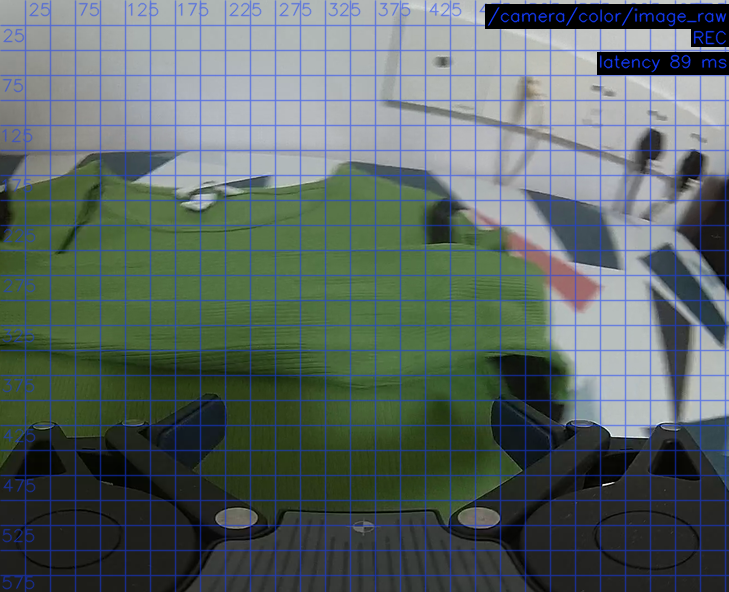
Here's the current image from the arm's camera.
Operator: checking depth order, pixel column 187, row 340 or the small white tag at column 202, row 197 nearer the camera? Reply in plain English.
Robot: pixel column 187, row 340
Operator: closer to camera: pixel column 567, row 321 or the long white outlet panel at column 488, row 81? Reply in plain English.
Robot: It's pixel column 567, row 321.
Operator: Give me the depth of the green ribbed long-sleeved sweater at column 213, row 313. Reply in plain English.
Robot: Its depth is about 216 millimeters.
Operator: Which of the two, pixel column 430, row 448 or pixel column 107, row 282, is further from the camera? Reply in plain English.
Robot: Probably pixel column 107, row 282.
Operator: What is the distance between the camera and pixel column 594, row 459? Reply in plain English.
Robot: About 75 millimeters from the camera.
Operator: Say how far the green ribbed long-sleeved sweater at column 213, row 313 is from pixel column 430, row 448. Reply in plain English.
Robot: I get 132 millimeters.
